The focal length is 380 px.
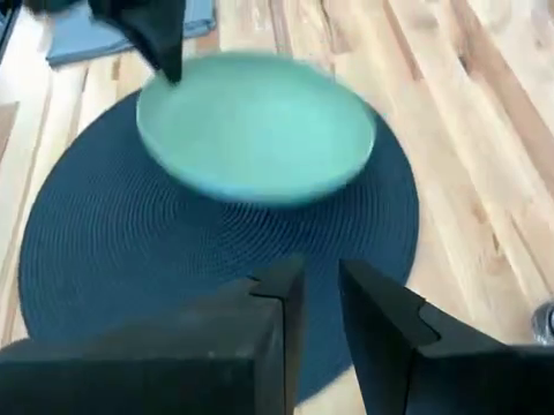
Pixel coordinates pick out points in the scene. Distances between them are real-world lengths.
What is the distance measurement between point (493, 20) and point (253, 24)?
0.956 ft

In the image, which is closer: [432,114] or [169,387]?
[169,387]

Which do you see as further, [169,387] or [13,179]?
[13,179]

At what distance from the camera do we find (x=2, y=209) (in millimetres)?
401

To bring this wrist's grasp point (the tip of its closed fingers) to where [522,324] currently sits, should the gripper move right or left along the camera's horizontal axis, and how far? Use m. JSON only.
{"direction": "right", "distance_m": 0.167}

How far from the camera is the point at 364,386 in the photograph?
83mm

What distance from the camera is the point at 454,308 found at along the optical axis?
0.919 ft

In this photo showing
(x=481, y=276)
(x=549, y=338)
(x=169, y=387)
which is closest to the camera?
(x=169, y=387)

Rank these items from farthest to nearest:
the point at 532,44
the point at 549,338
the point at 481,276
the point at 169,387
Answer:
1. the point at 532,44
2. the point at 481,276
3. the point at 549,338
4. the point at 169,387

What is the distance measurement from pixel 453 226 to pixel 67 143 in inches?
16.47

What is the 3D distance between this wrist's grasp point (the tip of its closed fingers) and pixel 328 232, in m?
0.219

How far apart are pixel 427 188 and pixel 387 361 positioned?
0.292 m

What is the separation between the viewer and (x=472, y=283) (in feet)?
0.942

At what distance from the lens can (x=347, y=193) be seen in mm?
341

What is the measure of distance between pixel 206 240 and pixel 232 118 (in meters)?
0.119

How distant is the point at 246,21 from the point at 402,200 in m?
0.329

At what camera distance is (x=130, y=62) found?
0.488 m

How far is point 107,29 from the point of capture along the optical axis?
1.715 feet

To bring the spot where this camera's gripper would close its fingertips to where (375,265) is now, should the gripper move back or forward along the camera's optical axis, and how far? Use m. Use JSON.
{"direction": "forward", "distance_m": 0.196}

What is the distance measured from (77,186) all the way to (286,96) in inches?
9.34

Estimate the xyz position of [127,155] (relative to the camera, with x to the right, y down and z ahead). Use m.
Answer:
(-0.160, -0.056, 0.406)

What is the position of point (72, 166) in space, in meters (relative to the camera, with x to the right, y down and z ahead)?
(-0.223, -0.045, 0.412)

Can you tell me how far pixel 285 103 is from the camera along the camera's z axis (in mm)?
370

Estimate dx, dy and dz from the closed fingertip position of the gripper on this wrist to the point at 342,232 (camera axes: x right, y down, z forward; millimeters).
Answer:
(43, 3, 214)

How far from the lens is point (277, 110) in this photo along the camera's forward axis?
368 mm

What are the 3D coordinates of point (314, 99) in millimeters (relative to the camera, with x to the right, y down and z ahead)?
(38, -107, 368)

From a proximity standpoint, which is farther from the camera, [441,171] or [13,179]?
[13,179]
